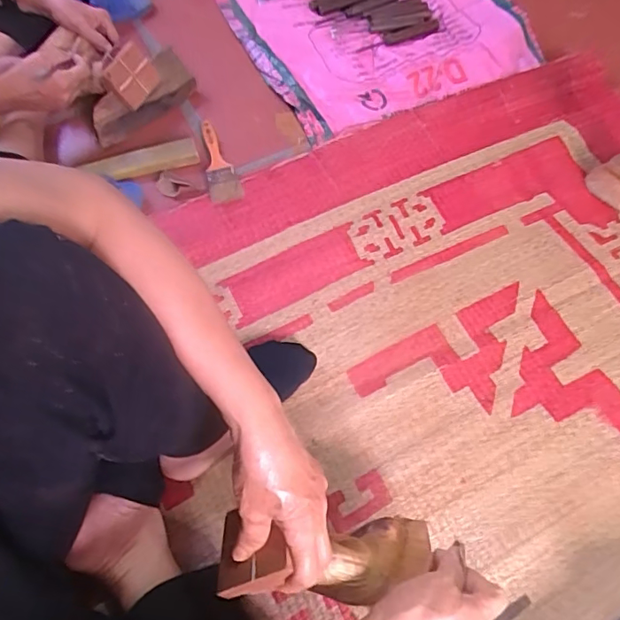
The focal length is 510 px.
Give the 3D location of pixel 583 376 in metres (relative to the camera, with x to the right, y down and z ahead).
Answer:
(0.351, 0.086, 0.661)

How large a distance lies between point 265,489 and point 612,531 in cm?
43.7

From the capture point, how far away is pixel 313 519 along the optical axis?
15.31 inches

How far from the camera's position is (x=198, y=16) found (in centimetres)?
95.9

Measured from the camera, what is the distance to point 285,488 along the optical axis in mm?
381

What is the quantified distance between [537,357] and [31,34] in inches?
34.39

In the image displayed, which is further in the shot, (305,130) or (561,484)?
(305,130)

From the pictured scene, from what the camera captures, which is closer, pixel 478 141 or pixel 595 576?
pixel 595 576

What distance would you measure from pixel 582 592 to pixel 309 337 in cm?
41.2

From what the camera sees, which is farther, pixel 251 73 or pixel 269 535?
pixel 251 73

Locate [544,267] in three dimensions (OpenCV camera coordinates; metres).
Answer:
(0.333, -0.060, 0.731)

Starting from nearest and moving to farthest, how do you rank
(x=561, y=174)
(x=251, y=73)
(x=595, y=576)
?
(x=595, y=576), (x=561, y=174), (x=251, y=73)

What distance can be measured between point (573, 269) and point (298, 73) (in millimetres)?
533

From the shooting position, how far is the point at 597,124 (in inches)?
33.42

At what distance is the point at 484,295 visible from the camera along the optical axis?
71.1cm

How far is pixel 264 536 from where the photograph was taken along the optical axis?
1.326 feet

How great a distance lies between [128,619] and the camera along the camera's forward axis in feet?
1.563

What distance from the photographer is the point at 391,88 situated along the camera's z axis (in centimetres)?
84.3

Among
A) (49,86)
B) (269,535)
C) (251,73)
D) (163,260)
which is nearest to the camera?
(163,260)

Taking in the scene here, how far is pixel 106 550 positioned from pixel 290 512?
0.240 metres

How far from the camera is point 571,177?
0.796m

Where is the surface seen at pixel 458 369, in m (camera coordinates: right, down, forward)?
(0.191, 0.077, 0.661)

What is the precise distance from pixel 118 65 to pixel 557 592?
84.3 centimetres
